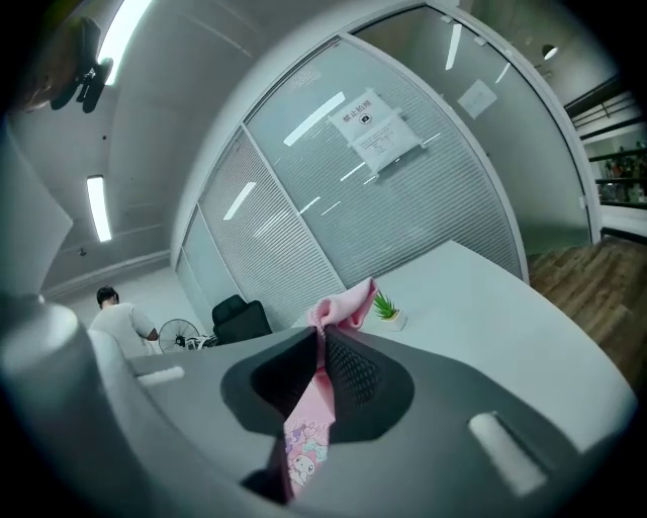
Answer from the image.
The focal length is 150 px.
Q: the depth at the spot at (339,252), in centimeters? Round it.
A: ~97 cm
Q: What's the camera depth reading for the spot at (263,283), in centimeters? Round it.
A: ~133 cm
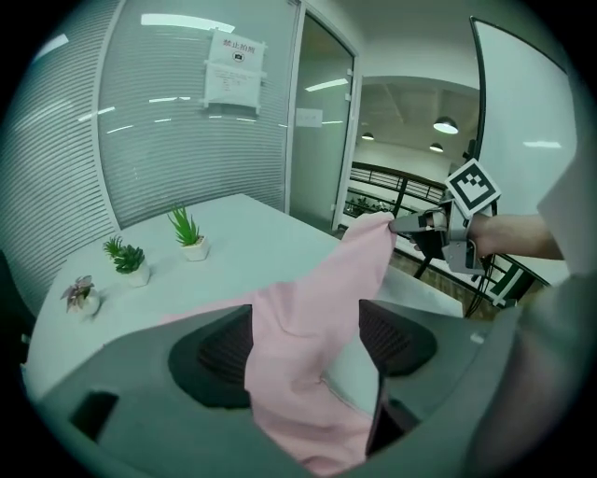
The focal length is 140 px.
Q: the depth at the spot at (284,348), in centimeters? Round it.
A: ~15 cm
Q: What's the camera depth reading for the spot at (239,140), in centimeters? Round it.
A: ~68 cm
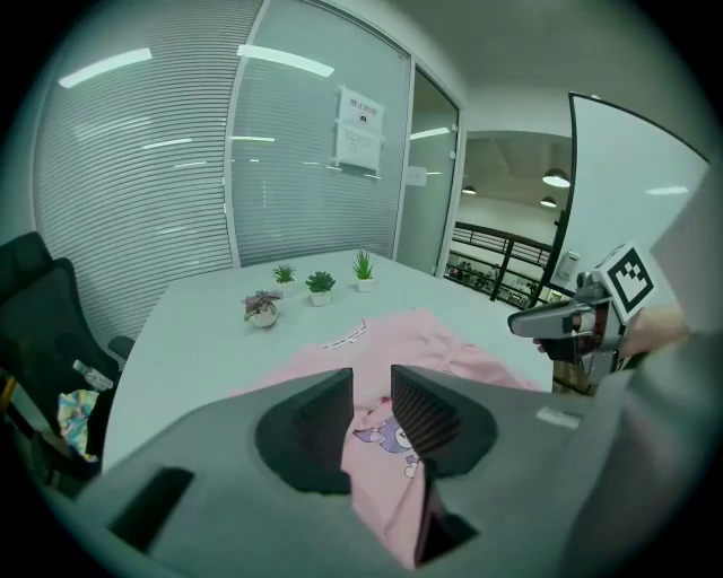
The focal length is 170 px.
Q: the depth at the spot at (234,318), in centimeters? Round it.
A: ~36 cm
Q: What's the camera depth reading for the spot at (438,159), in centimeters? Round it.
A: ~149 cm
